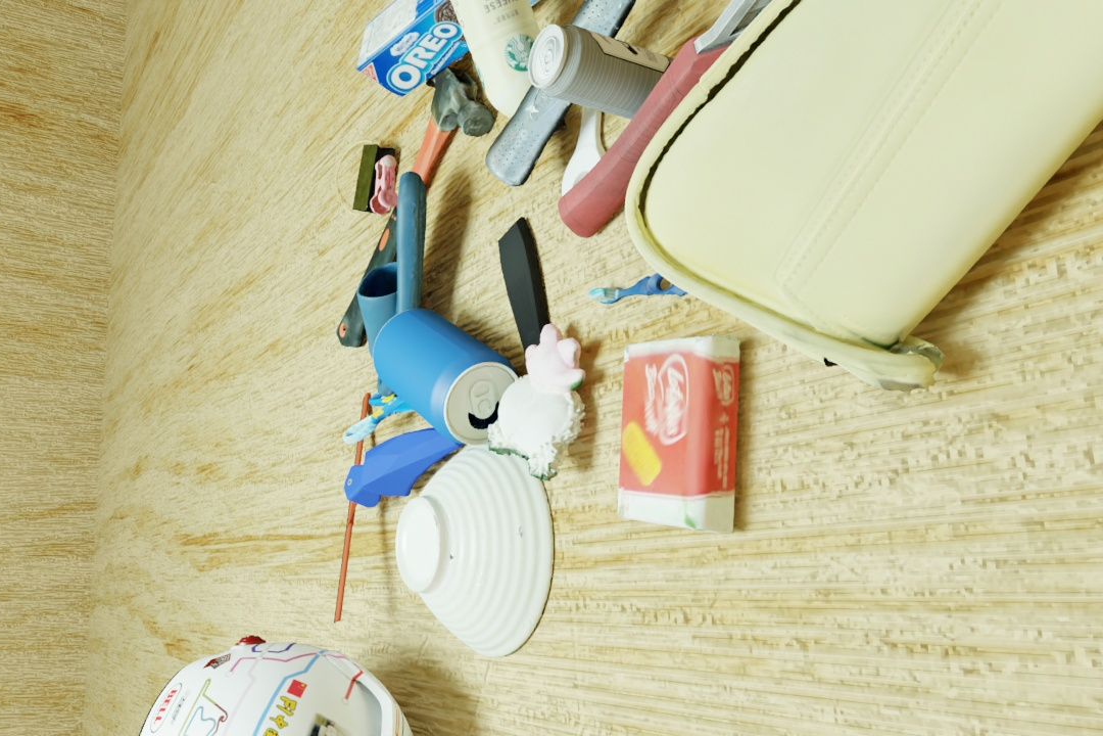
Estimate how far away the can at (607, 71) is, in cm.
59.5
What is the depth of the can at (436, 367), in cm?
78.4
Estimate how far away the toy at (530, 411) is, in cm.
68.7
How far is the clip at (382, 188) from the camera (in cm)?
93.2
